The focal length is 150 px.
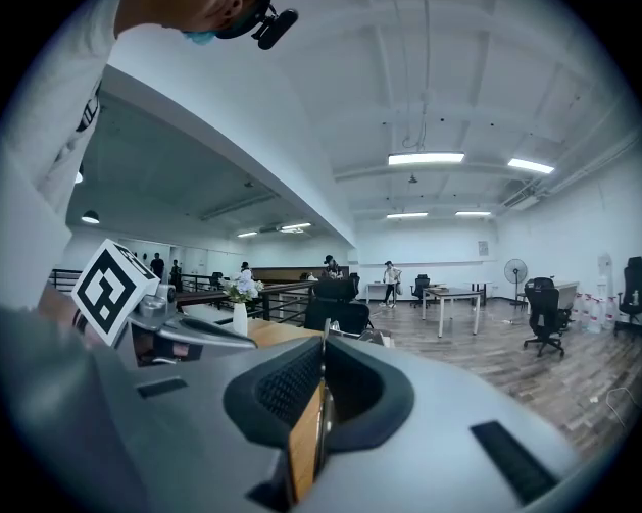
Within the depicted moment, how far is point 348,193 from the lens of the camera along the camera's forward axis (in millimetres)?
4328

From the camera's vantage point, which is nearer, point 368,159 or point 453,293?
point 453,293

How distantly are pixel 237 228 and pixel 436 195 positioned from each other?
7.376 m

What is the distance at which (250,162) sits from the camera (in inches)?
49.88

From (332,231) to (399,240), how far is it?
311.8 centimetres

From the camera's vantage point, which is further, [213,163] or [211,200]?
[211,200]

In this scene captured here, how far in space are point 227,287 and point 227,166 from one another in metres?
3.573

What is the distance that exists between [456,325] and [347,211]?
4.168m

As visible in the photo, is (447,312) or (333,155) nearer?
(333,155)

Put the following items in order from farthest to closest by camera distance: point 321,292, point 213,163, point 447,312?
1. point 447,312
2. point 213,163
3. point 321,292

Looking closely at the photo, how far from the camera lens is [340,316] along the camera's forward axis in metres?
1.125

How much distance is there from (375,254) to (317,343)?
19.325 ft

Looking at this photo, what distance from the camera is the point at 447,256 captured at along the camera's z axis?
15.022ft

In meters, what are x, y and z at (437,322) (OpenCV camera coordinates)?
(2.629, 1.487, 2.823)

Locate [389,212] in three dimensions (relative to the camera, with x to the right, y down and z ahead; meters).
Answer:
(2.289, -1.487, 4.847)

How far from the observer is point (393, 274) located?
4704 mm

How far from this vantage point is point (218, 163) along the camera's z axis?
281.8 cm

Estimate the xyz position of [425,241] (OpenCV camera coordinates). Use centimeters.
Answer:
(375.1, -57.6, 494.5)

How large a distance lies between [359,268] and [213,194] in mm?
5557

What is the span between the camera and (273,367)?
63 millimetres

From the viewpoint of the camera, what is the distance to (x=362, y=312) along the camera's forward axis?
105.5 centimetres

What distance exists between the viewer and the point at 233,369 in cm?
5.4

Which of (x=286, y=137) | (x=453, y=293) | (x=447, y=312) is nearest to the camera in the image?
(x=286, y=137)
